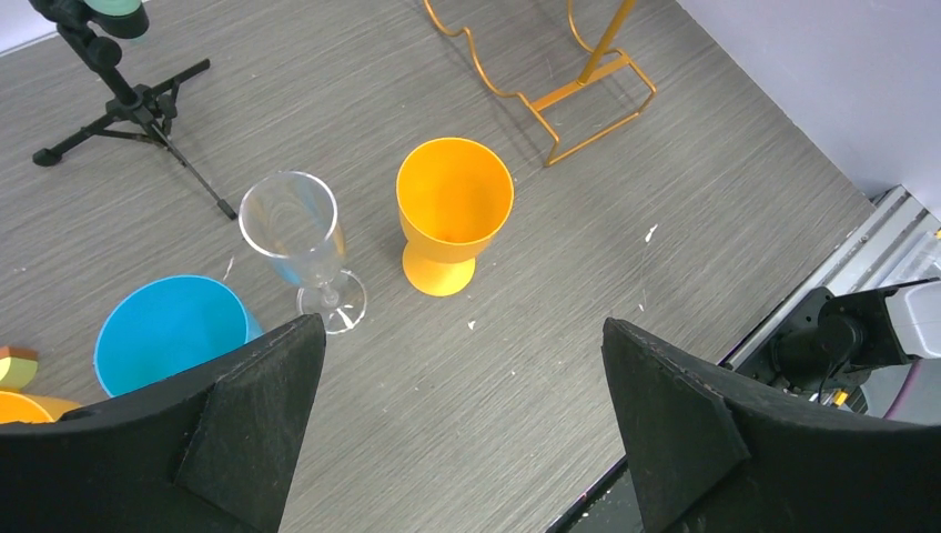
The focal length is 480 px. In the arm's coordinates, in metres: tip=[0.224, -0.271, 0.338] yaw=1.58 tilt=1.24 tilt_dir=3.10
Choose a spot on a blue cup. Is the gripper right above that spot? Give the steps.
Blue cup: pixel (181, 322)
Where the gripper would land: (413, 408)
Error right in the image ≈ -0.170 m
Error up in the image ≈ 0.048 m
Image right, in the arm's axes = (cos(yaw), sin(yaw)) = (cos(1.58), sin(1.58)) = (-0.009, 1.000)
Image up, in the arm's axes = (-sin(yaw), cos(yaw)) = (-1.000, -0.009)
Move = error right × image right + error up × image up = -0.170 × (-0.009, 1.000) + 0.048 × (-1.000, -0.009) = (-0.046, -0.170) m
Target = tip + move = (0.224, -0.271) + (-0.046, -0.170) = (0.178, -0.441) m
Distance to move = √((-0.046)² + (-0.170)²) = 0.176 m
Lined up (within 0.02 m)? 0.176 ≥ 0.02, so no
